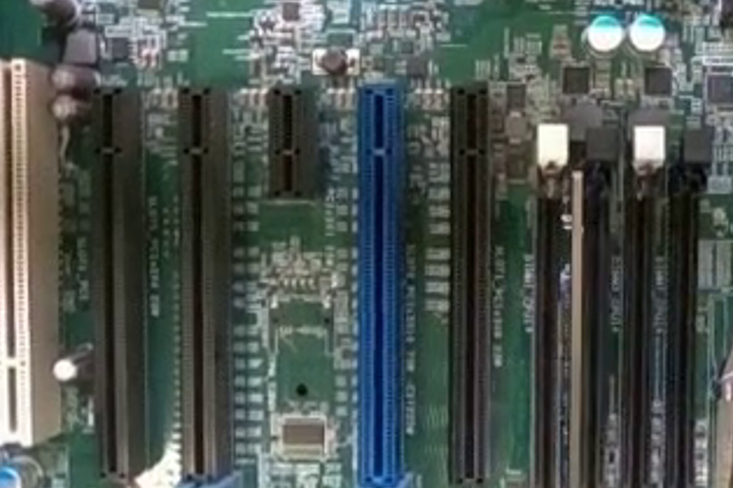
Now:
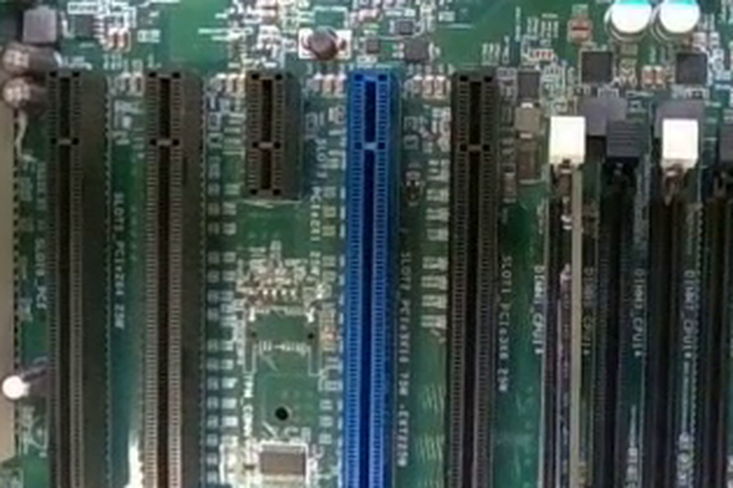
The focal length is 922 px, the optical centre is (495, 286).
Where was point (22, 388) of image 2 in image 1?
[71, 371]
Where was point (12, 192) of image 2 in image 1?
[58, 197]
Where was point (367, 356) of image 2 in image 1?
[379, 336]
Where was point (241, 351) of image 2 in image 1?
[265, 335]
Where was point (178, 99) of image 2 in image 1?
[208, 112]
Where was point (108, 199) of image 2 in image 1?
[143, 202]
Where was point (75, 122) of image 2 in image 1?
[117, 133]
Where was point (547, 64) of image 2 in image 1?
[532, 78]
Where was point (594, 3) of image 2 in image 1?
[572, 24]
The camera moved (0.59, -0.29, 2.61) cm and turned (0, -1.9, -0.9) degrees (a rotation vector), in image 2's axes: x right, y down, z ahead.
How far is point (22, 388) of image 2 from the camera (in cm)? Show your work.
Match in image 1: (71, 371)
Lens distortion: small
Without the rotation = (71, 371) rotated by (0, 1.9, 0.9) degrees = (106, 363)
Parallax in x = 106 - 22 = 84 px
Pixels from centre = 106 - 495 = -389 px
Depth = (focal length × move right - pixels from centre × move ahead) / parallax = (922 × 0.59 - (-389) × 2.61) / 84 = (543.98 - (-1015.29)) / 84 = 1559.27 / 84 = 18.6 cm
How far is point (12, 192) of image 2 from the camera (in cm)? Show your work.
Match in image 1: (58, 197)
Lens distortion: small
Without the rotation = (58, 197) rotated by (0, 1.9, 0.9) degrees = (96, 192)
Parallax in x = 96 - 12 = 84 px
Pixels from centre = 96 - 495 = -399 px
Depth = (focal length × move right - pixels from centre × move ahead) / parallax = (922 × 0.59 - (-399) × 2.61) / 84 = (543.98 - (-1041.39)) / 84 = 1585.37 / 84 = 18.9 cm
